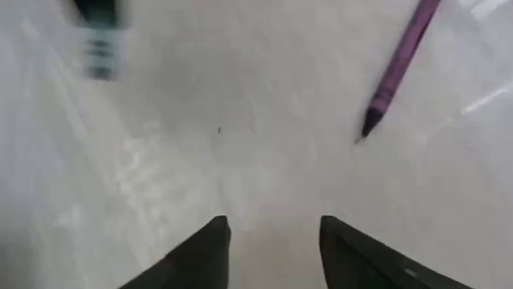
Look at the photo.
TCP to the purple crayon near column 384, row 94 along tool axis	62 mm
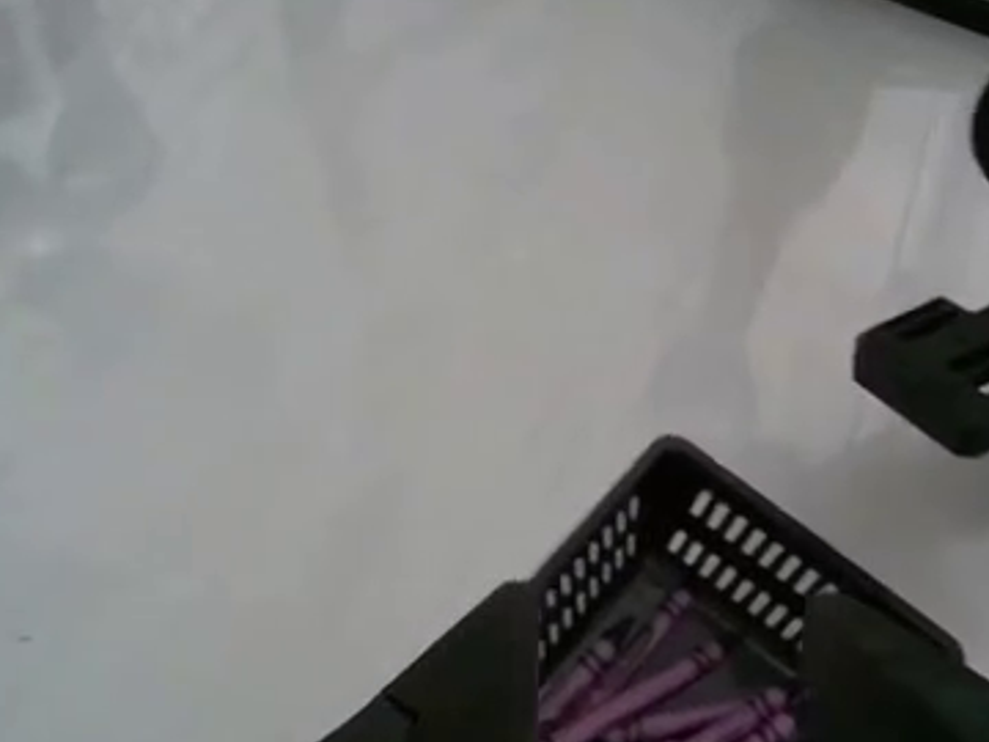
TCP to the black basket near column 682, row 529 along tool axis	182 mm
